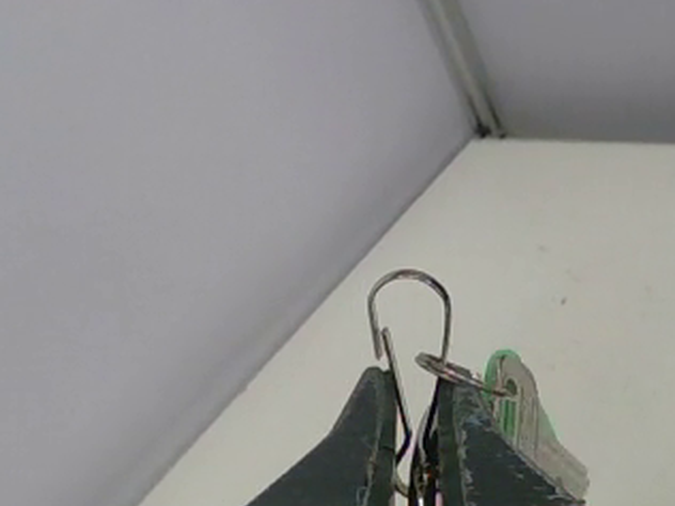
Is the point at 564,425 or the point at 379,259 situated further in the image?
the point at 379,259

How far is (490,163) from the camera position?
92.2cm

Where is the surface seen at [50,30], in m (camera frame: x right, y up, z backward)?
(-0.225, 0.175, -0.694)

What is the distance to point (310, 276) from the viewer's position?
0.886 m

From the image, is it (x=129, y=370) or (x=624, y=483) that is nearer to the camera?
(x=624, y=483)

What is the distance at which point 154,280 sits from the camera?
777mm

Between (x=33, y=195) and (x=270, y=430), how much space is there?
276 mm

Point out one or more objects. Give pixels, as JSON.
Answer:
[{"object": "keyring", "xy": [419, 489]}, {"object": "green key", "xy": [517, 406]}]

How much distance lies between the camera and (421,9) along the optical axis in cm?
95.2

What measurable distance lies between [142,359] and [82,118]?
0.714 feet

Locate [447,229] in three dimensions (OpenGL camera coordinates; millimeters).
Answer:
(114, 24, -860)

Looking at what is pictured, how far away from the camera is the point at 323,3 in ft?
2.835

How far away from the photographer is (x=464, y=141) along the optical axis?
1.014m

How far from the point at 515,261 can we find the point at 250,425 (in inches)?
11.17

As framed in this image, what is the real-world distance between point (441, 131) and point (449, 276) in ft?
0.861

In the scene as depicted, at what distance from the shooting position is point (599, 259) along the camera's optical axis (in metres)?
0.710

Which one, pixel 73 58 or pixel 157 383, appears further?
pixel 157 383

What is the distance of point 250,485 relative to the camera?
2.296 feet
